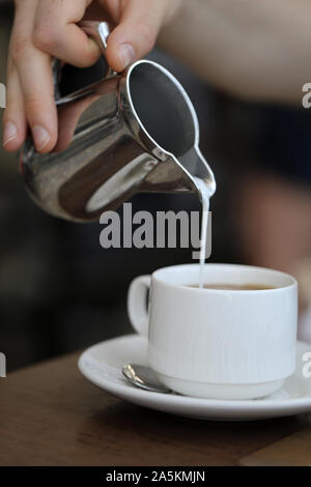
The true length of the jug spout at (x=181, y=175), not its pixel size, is 1.5 inches.
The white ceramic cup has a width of 3.4 inches.
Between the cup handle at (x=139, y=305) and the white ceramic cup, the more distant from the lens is the cup handle.
